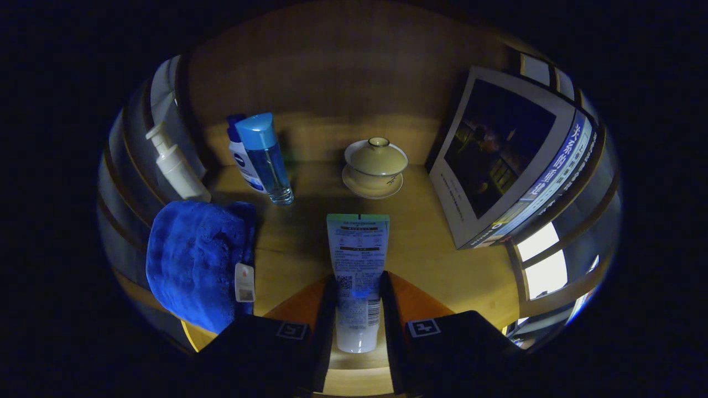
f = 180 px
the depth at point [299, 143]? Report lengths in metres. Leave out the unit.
0.281

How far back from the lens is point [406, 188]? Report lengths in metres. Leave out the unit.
0.290

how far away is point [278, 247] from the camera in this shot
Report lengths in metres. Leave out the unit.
0.208

